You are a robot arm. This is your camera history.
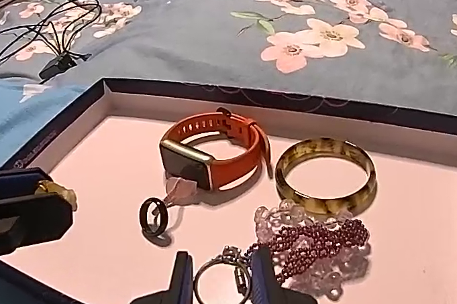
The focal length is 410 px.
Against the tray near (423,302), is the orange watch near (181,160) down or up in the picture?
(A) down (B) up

B

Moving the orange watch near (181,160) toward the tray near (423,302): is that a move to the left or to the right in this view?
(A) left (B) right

B

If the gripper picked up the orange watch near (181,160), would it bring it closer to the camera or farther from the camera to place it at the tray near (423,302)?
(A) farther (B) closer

B

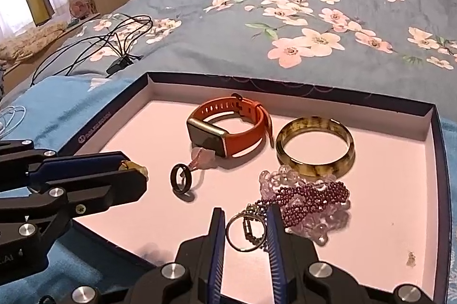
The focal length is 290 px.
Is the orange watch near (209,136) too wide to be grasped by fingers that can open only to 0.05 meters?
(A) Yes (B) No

A

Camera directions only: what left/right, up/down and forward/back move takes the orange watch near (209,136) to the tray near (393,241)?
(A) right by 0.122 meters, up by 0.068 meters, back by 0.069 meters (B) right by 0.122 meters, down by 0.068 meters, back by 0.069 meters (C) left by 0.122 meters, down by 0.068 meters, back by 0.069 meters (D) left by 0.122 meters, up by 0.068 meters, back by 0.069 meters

B

